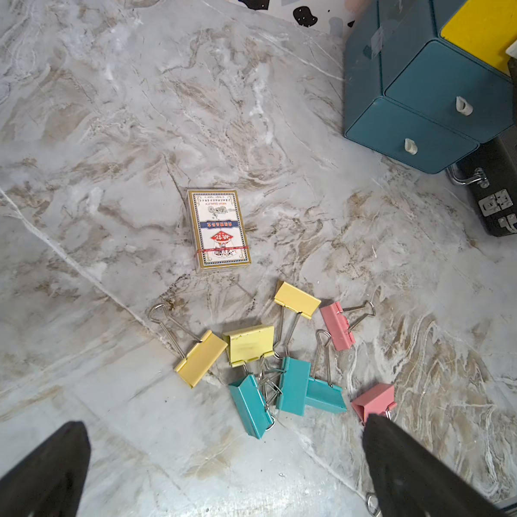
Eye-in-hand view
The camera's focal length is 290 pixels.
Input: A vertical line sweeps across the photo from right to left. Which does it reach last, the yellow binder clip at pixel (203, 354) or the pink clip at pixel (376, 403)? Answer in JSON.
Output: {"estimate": "the yellow binder clip"}
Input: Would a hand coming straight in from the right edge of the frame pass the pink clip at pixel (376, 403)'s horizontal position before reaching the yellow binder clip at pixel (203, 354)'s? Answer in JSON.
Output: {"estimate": "yes"}
